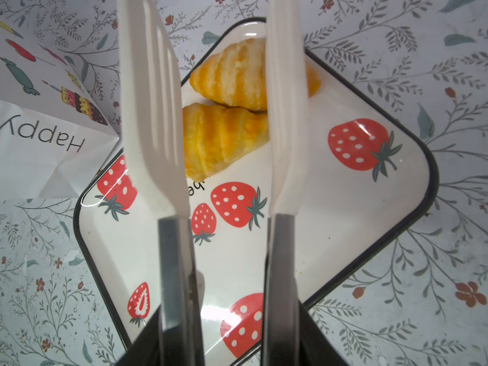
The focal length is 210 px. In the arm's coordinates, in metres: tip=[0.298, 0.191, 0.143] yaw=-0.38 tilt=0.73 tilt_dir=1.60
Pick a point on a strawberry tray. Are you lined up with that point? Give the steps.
Strawberry tray: at (336, 196)
Where the gripper would land if it went straight down: (271, 253)
Offset right in the image ≈ 0.066 m
Offset up in the image ≈ 0.053 m
Image right, in the arm's axes = (cos(yaw), sin(yaw)) = (cos(-0.38), sin(-0.38)) = (0.929, -0.371)
Image up, in the arm's axes = (-sin(yaw), cos(yaw)) = (0.371, 0.929)
Move = offset right * image right + offset up * image up = 0.066 * (0.929, -0.371) + 0.053 * (0.371, 0.929) = (0.081, 0.025) m
Target = tip + move = (0.298, 0.191) + (0.081, 0.025) = (0.379, 0.216) m
Distance to move = sqrt(0.081^2 + 0.025^2) = 0.085 m
Lined up (within 0.02 m)? 0.085 >= 0.02, so no
